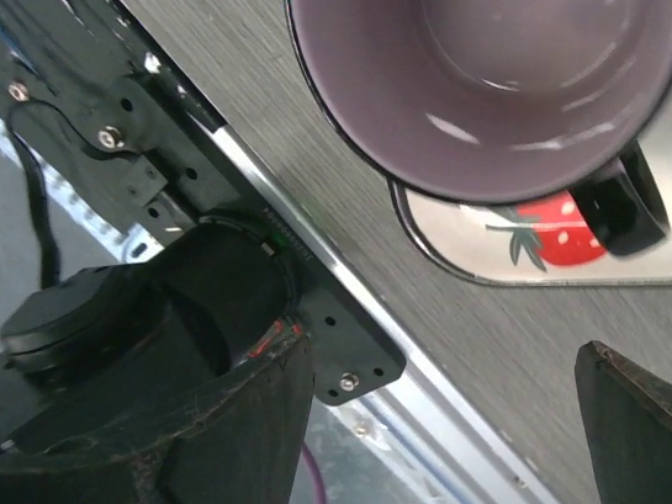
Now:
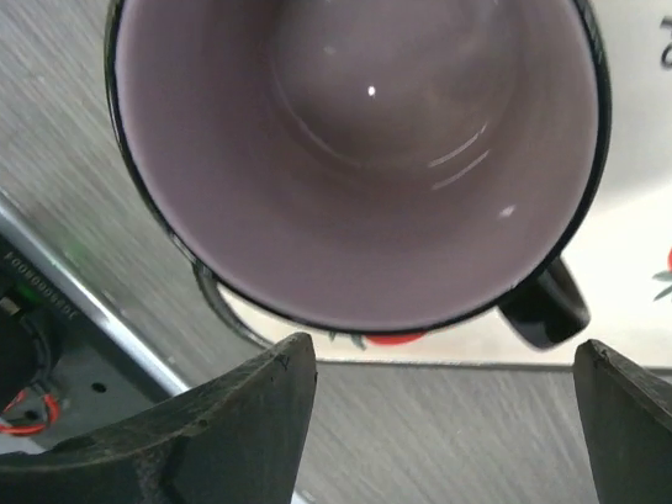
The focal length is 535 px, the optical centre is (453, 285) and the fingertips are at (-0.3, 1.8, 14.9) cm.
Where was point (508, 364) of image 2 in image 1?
out of view
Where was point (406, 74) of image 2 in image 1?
[540, 2]
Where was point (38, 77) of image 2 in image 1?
[278, 58]
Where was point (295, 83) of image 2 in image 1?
[444, 22]
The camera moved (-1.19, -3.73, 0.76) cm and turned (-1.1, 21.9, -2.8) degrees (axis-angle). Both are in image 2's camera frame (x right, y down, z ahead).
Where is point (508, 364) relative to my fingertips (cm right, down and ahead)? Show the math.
In image 1: out of view, so can't triangulate
Depth by eye ≈ 23.0 cm
Right of the camera = (x − centre x) × depth / focal length = (508 − 453) × 23.0 / 535 = 2.4 cm
Down from the camera = (y − centre y) × depth / focal length = (364 − 285) × 23.0 / 535 = 3.4 cm
From the fingertips = (right, down, depth) − fingertips = (2.4, 3.4, 23.0) − (-0.3, 1.8, 14.9) = (2.7, 1.6, 8.1) cm
If I closed now, would that point be between the fingertips? no
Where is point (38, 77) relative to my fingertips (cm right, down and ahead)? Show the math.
In image 1: (278, 58)
Lens distortion: small
Without the rotation = (278, 58) rotated by (1.1, -21.9, 2.8) degrees = (17, -26)
Shift in y = -26 − 77 = -103 px
Pixels from centre = -26 − 285 = -311 px
Depth = (focal length × move down − pixels from centre × move ahead) / shift = (535 × (-3.73) − (-311) × 0.76) / (-103) = (-1995.55 − (-236.36)) / (-103) = -1759.19 / (-103) = 17.1 cm
Right of the camera ≈ -13.4 cm
Down from the camera ≈ -6.8 cm
From the fingertips = (right, down, depth) − fingertips = (-13.4, -6.8, 17.1) − (-0.3, 1.8, 14.9) = (-13.1, -8.6, 2.2) cm
If I closed now, would that point be between the fingertips? no
